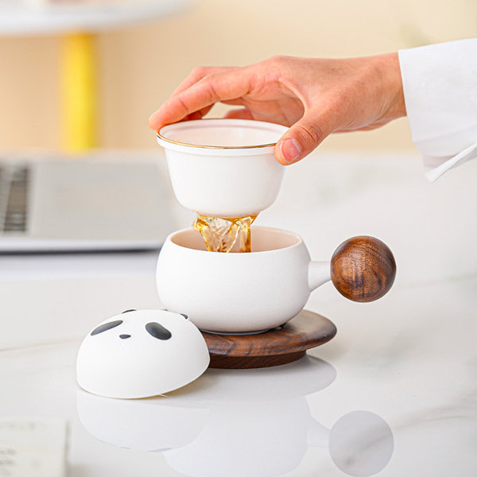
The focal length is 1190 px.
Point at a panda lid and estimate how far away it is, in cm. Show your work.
Location: (141, 354)
Endpoints: (76, 366), (205, 343)
Size in pixels = √((205 − 76)² + (366 − 343)²) = 131 px
True size ≈ 7.7 cm
Distance = focal length × true size ÷ size in pixels = 1190 × 7.7 ÷ 131 = 69.9 cm
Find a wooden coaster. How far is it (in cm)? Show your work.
Location: (270, 343)
Endpoints: (211, 358), (335, 327)
Size in pixels = √((335 − 211)² + (358 − 327)²) = 128 px
True size ≈ 8.0 cm
Distance = focal length × true size ÷ size in pixels = 1190 × 8.0 ÷ 128 = 74.4 cm
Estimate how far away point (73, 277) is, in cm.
92.6
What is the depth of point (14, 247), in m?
0.985
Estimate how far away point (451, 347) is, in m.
0.803
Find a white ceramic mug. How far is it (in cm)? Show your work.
Location: (261, 279)
Endpoints: (157, 284), (393, 269)
Size in pixels = √((393 − 157)² + (284 − 269)²) = 236 px
True size ≈ 14.8 cm
Distance = focal length × true size ÷ size in pixels = 1190 × 14.8 ÷ 236 = 74.6 cm
